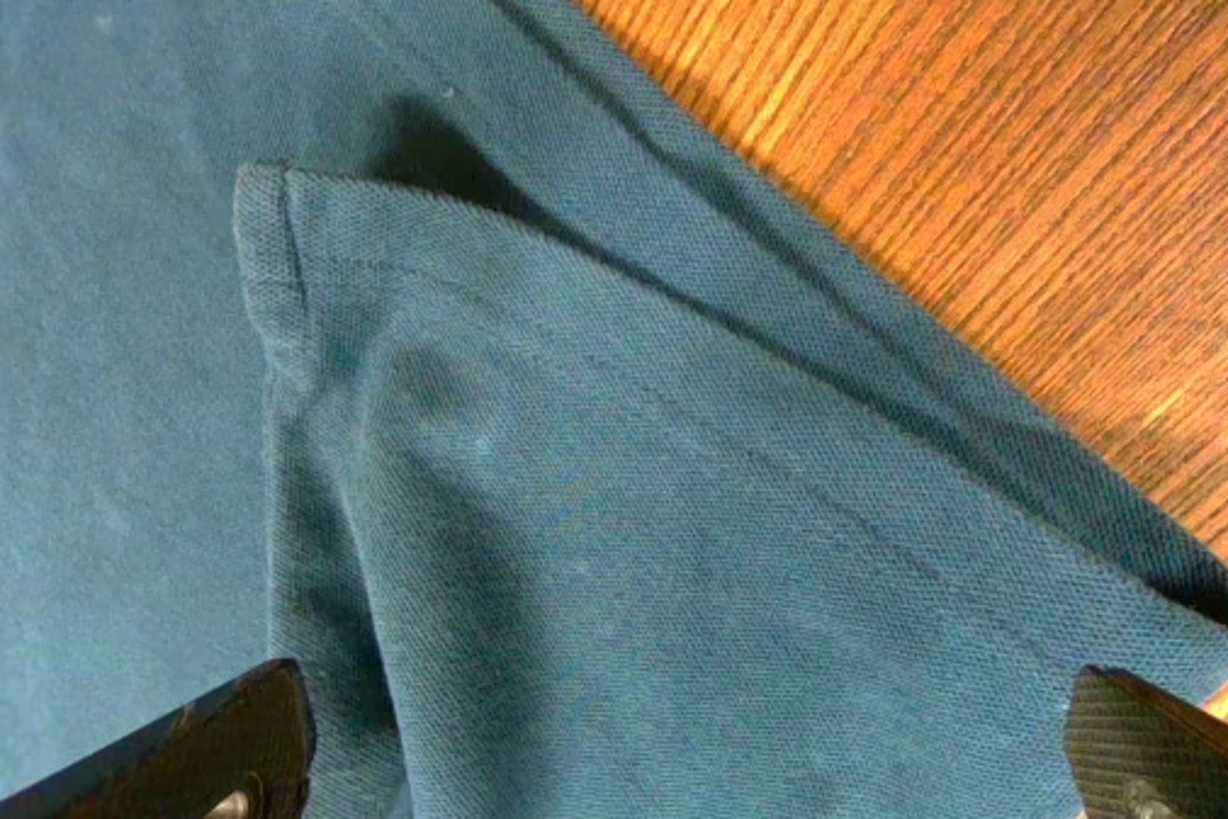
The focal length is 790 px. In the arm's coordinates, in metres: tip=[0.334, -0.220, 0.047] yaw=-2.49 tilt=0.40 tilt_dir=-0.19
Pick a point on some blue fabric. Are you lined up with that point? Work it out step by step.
Blue fabric: pixel (701, 569)
Going straight down, the gripper lands at: (789, 559)
Error right in the image: about -0.017 m
Error up in the image: about -0.004 m
Image right, in the arm's axes = (cos(yaw), sin(yaw)) = (cos(-2.49), sin(-2.49)) = (-0.795, -0.606)
Image up, in the arm's axes = (-sin(yaw), cos(yaw)) = (0.606, -0.795)
Move = error right * image right + error up * image up = -0.017 * (-0.795, -0.606) + (-0.004) * (0.606, -0.795) = (0.011, 0.013) m
New position = tip + move = (0.334, -0.220) + (0.011, 0.013) = (0.345, -0.207) m
Length of the move = sqrt(0.011^2 + 0.013^2) = 0.017 m
Lined up (within 0.02 m)? 0.017 < 0.02, so yes
